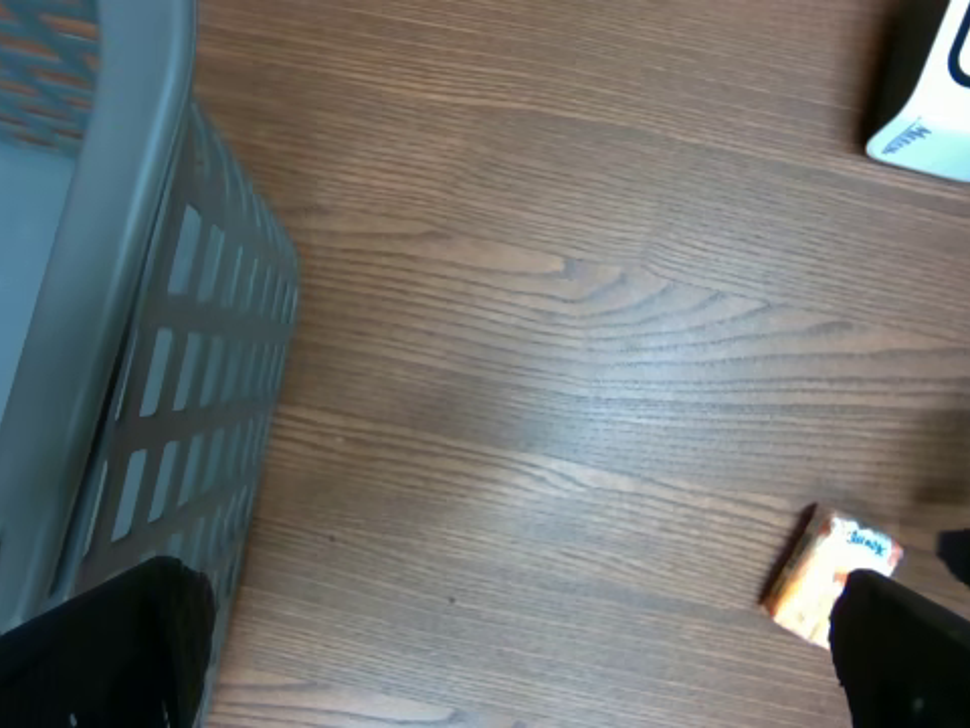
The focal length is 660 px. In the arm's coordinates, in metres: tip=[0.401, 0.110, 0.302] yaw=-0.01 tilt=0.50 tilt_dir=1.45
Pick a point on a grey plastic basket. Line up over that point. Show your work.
Grey plastic basket: pixel (81, 255)
Going straight down, the gripper lands at: (481, 443)
Offset right in the image ~ -0.075 m
Offset up in the image ~ 0.054 m
Image right, in the arm's axes = (cos(yaw), sin(yaw)) = (cos(-0.01), sin(-0.01)) = (1.000, -0.010)
Image up, in the arm's axes = (-sin(yaw), cos(yaw)) = (0.010, 1.000)
Move = offset right * image right + offset up * image up = -0.075 * (1.000, -0.010) + 0.054 * (0.010, 1.000) = (-0.074, 0.055) m
Target = tip + move = (0.401, 0.110) + (-0.074, 0.055) = (0.327, 0.165) m
Distance to move = sqrt((-0.074)**2 + 0.055**2) = 0.092 m
Lined up already (within 0.02 m)? 0.092 >= 0.02, so no
